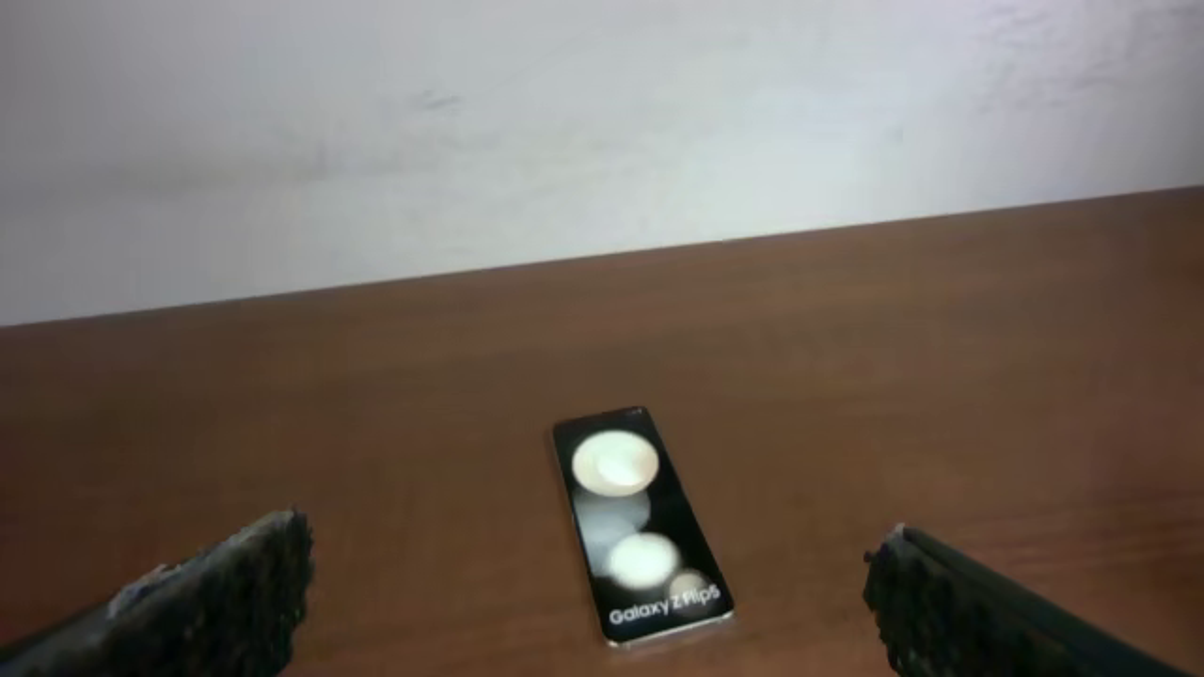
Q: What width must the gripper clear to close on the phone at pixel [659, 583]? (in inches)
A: 2.7 inches
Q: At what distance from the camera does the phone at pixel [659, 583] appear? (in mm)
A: 327 millimetres
